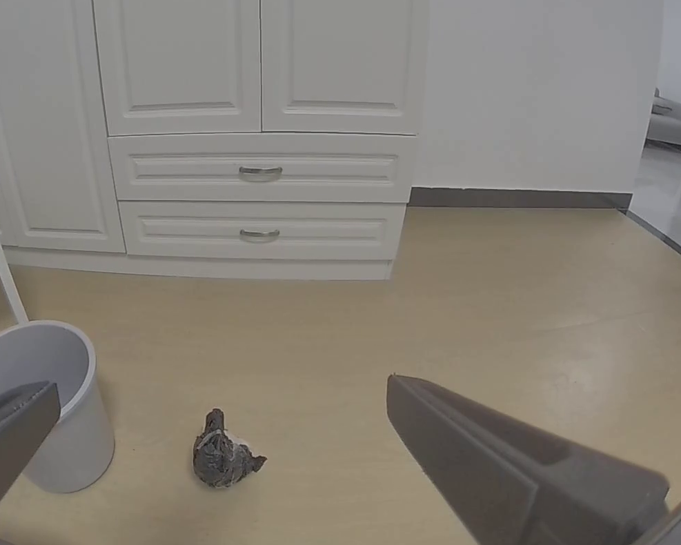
1. in the picture how much farther away the surface at (165, 241) is than the surface at (188, 60)
(in centimeters)
25.7 cm
2. If I'm looking through this camera, how far away is the surface at (502, 22)? (in centimeters)
127.4 cm
3. Give me the range from the camera to the surface at (197, 236). (in centimeters)
93.3 cm
4. Which is the far one, the surface at (223, 12) or the surface at (426, 34)?
The surface at (426, 34)
